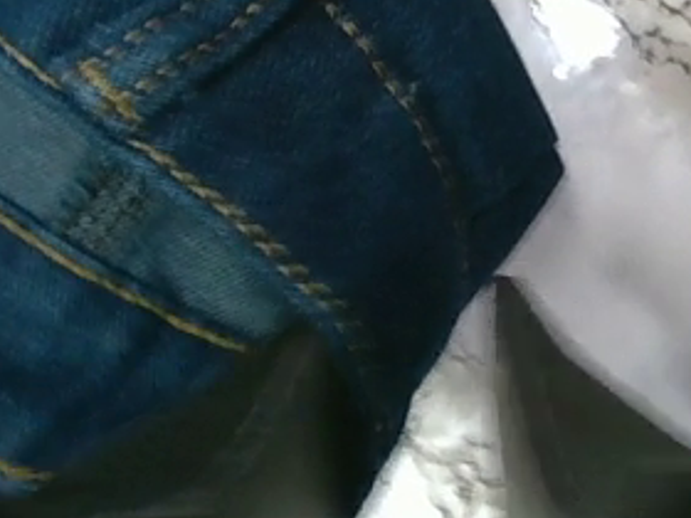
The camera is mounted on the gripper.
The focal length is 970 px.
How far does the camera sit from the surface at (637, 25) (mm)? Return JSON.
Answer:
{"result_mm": 194}
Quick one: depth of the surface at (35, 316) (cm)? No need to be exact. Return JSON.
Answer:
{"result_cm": 18}
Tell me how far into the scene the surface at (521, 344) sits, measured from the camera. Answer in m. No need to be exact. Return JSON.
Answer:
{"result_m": 0.11}
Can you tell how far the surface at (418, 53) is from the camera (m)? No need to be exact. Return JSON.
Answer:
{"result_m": 0.16}
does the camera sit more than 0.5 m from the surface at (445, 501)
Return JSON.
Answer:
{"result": false}
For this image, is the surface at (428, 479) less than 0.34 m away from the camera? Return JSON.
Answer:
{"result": true}
